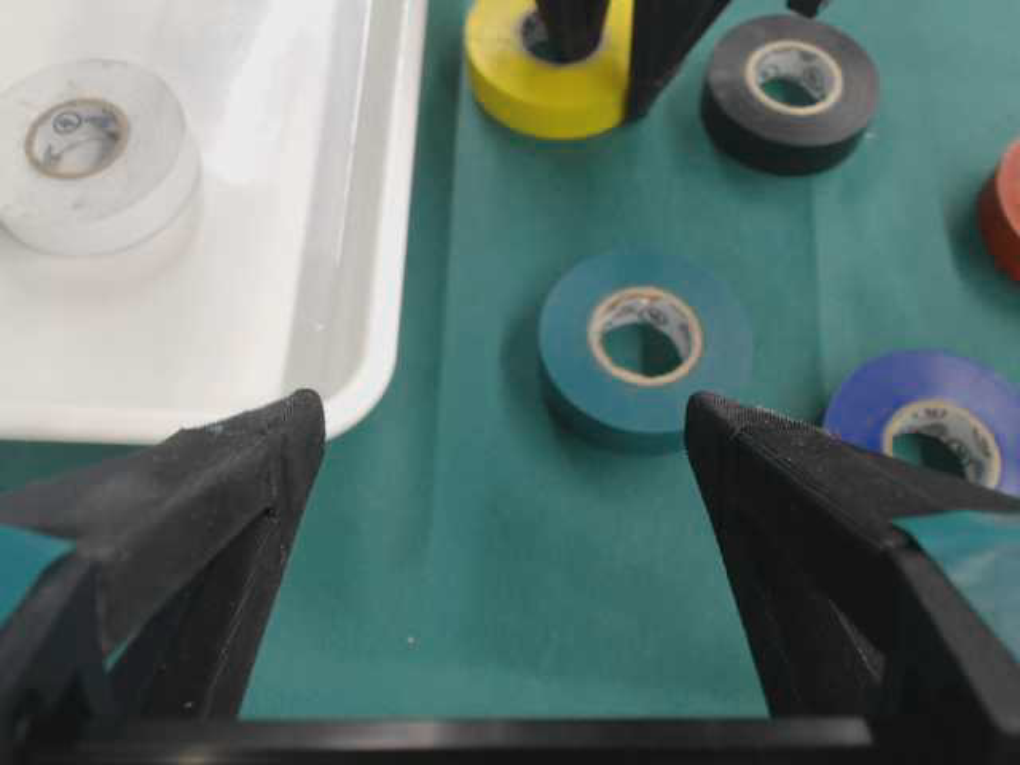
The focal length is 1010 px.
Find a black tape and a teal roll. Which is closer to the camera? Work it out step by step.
Black tape: pixel (781, 139), depth ≈ 37.4 cm
Teal roll: pixel (625, 410), depth ≈ 32.1 cm
Depths: 32.1 < 37.4
Closer to the camera: teal roll
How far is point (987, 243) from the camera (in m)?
0.375
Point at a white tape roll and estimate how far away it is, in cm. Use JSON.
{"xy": [101, 163], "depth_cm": 36.6}
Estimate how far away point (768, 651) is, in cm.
13.2
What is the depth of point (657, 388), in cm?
32.5
